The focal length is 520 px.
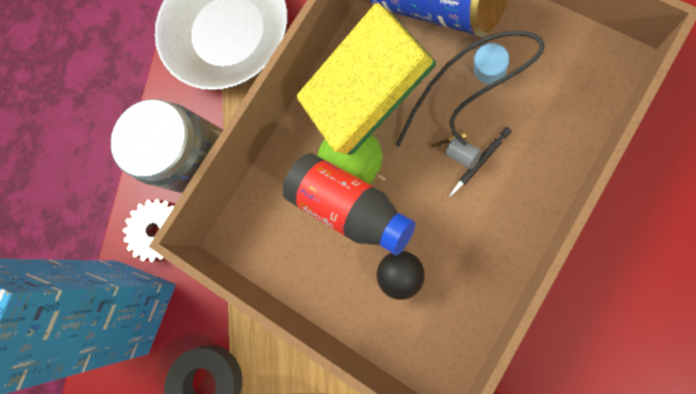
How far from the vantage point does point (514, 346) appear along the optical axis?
1.270 ft

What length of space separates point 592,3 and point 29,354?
53.0cm

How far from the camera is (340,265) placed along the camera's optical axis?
49.7 centimetres

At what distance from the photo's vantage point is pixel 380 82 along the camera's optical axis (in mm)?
401

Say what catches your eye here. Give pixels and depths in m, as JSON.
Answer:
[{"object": "ball", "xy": [400, 275], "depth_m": 0.441}, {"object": "plate", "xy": [221, 24], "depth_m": 0.558}, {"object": "cylinder", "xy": [490, 63], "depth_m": 0.464}]

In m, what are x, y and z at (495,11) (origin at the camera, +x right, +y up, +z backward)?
(0.132, 0.165, -0.441)

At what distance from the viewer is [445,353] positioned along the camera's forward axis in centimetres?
46.6

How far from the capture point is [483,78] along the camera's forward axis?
47.7cm

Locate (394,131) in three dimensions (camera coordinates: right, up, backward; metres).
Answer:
(0.046, 0.065, -0.503)

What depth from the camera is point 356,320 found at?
0.487 metres

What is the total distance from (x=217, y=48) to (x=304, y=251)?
236mm

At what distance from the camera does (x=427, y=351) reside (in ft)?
1.542

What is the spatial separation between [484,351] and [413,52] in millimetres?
267

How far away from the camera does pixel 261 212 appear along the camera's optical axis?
1.708 feet
